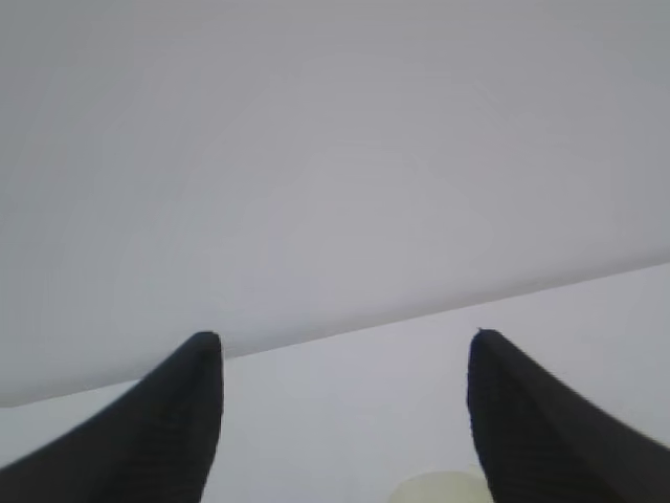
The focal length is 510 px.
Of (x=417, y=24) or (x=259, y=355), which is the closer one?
(x=417, y=24)

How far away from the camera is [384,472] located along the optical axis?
0.363 metres

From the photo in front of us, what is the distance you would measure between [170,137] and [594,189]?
40.0 cm

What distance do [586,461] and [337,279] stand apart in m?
0.444

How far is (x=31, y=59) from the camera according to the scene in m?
0.379

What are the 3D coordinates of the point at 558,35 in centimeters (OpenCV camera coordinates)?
(18.5, -16.5, 43.1)

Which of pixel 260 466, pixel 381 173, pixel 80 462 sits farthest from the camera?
pixel 381 173

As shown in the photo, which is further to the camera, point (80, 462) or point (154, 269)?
point (154, 269)

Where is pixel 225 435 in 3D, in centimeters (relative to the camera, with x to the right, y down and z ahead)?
(-8.7, 16.0, 41.4)

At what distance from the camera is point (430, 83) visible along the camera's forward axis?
43.3 cm

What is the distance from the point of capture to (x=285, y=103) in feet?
1.382

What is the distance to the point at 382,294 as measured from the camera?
1.737ft

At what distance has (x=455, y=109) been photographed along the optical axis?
1.466ft

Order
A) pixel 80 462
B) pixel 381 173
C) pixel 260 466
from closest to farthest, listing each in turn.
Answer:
pixel 80 462 < pixel 260 466 < pixel 381 173

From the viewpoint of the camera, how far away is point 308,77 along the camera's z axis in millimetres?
415

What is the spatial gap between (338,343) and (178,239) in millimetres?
180

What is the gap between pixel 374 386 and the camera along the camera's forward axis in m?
0.439

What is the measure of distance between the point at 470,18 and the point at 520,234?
21.8 cm

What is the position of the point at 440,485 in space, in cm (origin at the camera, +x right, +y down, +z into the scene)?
(5.3, 12.7, 26.2)

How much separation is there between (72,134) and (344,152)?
0.717 ft

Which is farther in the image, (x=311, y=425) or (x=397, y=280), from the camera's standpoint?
(x=397, y=280)

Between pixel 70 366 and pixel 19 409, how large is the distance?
2.14 inches

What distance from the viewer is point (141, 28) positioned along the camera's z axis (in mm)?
381
